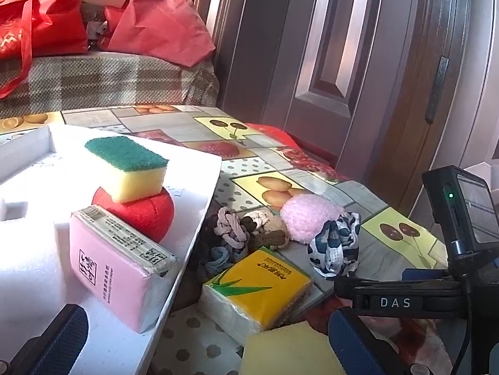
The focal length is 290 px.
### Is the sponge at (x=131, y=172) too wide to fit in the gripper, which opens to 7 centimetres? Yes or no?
No

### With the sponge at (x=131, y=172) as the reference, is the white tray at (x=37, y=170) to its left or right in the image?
left

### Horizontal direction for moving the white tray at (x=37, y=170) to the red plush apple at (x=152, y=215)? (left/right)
right

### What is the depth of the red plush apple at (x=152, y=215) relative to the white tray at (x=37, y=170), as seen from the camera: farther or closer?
closer

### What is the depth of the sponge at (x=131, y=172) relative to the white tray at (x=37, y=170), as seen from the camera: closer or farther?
closer

